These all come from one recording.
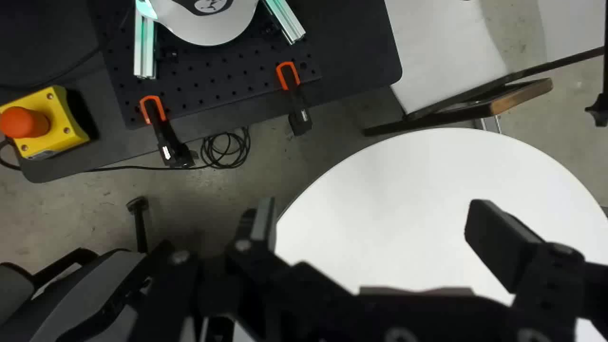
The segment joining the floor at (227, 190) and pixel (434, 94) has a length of 86 cm.
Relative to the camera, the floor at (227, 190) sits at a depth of 143 cm.
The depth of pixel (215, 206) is 143 cm.
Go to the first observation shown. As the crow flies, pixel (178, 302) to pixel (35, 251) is 162 cm.
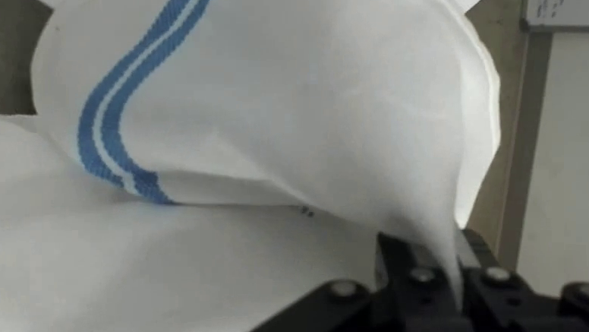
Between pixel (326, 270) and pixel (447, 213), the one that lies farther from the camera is pixel (326, 270).
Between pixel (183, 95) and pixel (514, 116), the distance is 214 cm.
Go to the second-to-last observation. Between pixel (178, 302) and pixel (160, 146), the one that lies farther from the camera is pixel (160, 146).
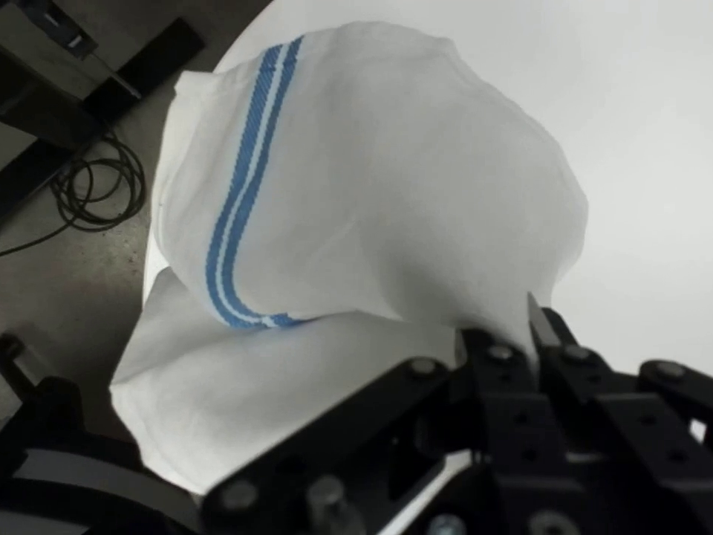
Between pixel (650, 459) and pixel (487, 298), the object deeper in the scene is pixel (487, 298).
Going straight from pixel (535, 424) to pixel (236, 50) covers 54 cm.
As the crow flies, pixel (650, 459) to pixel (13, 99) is 93 cm.
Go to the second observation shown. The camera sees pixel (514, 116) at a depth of 211 cm.
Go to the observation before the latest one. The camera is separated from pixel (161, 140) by 18 cm.
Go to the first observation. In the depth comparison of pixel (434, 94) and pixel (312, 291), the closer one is pixel (312, 291).
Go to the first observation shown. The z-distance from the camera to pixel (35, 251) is 134 cm.
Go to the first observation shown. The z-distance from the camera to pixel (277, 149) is 145 cm.
